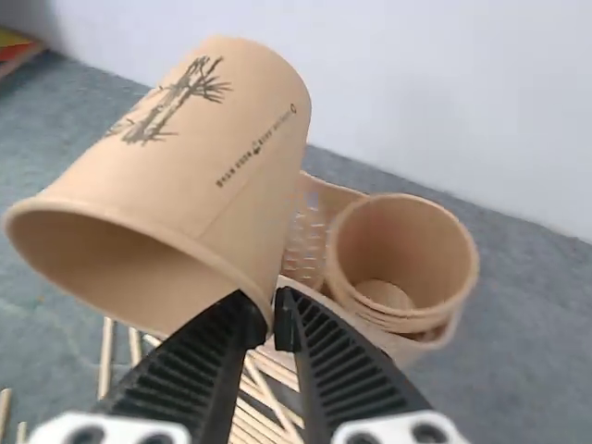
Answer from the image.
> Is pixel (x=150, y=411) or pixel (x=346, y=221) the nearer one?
Pixel (x=150, y=411).
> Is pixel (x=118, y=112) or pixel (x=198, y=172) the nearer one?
Pixel (x=198, y=172).
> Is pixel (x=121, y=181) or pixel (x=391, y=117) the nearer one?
Pixel (x=121, y=181).
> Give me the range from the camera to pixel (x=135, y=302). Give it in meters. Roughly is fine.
0.15 m.
